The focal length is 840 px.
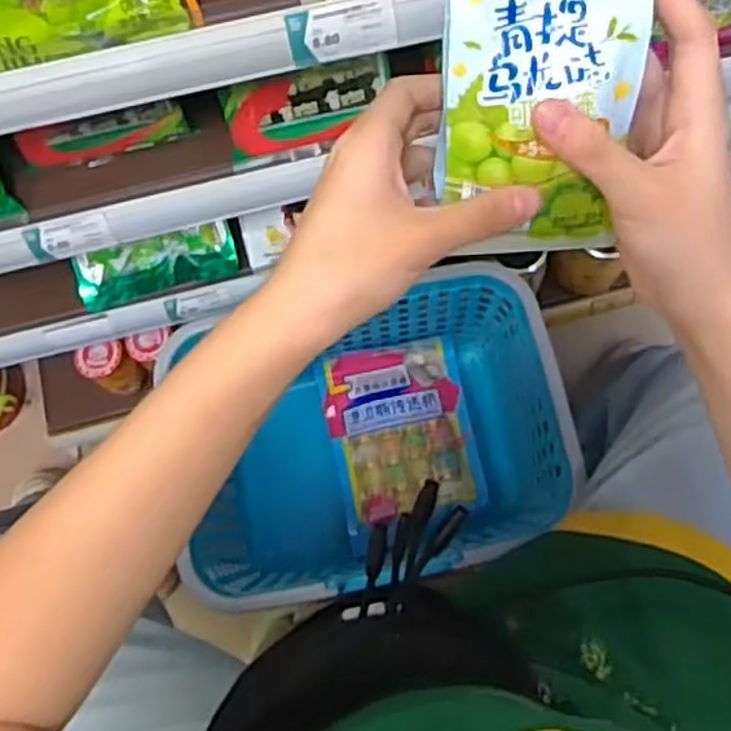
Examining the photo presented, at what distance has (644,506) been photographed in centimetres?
72.3

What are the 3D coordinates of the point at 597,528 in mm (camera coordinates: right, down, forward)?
(194, 132, 721)

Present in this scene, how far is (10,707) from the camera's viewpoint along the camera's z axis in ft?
1.206

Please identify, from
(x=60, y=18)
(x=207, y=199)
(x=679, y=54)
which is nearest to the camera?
(x=679, y=54)

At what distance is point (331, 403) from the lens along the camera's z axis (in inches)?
39.68

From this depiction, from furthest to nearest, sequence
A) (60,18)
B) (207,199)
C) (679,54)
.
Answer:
1. (207,199)
2. (60,18)
3. (679,54)

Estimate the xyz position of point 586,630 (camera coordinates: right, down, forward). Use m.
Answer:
(0.160, 0.187, 0.630)

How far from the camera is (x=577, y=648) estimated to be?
62.4 cm

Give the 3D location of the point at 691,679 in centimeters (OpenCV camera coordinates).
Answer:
(23.7, 22.4, 63.9)

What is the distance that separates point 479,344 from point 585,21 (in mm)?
692

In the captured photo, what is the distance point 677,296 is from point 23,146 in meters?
0.534

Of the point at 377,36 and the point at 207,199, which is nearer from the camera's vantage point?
the point at 377,36

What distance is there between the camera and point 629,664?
63.0 cm

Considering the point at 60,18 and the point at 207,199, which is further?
the point at 207,199

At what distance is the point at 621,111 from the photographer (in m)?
0.347

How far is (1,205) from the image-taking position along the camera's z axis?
26.73 inches

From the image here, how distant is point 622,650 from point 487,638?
0.120 meters

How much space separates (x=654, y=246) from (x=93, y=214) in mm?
497

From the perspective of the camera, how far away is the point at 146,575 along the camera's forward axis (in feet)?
1.282

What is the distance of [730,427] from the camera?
1.273ft

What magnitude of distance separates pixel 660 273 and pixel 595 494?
42.2 centimetres

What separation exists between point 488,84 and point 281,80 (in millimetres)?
354
